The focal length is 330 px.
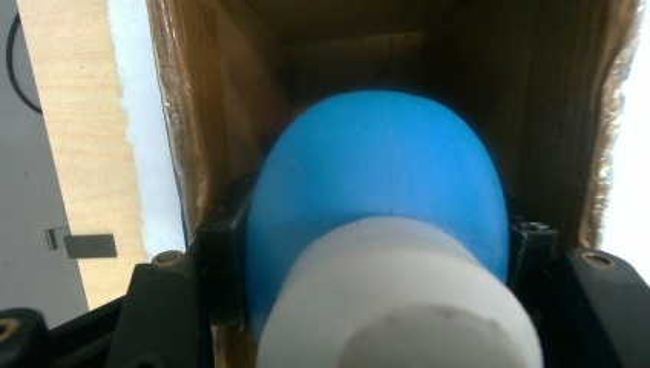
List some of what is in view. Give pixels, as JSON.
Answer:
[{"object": "white cap", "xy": [399, 299]}]

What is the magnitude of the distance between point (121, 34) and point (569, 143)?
273mm

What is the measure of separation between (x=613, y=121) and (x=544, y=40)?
1.28 inches

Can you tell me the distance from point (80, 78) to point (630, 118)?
399mm

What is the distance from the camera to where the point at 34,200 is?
38.49 inches

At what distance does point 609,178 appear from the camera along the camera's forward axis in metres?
0.075

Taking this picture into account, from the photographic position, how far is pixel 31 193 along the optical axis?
97.5 cm

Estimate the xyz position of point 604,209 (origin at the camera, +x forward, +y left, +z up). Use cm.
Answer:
(7.2, -6.1, -0.5)

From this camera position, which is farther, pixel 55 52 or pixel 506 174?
pixel 55 52

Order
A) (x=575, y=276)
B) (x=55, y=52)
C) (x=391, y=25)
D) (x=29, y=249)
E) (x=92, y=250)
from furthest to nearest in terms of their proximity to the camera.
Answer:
(x=29, y=249) → (x=92, y=250) → (x=55, y=52) → (x=391, y=25) → (x=575, y=276)

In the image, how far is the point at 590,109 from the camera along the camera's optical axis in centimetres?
7.5

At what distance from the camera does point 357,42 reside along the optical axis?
0.229 m

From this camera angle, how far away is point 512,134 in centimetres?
9.8

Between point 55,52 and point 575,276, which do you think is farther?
point 55,52

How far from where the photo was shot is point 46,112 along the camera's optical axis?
0.874 feet

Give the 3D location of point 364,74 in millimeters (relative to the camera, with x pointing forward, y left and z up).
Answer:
(233, -27, 77)

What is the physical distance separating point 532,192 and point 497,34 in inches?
2.07

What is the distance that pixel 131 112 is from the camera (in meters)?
0.245
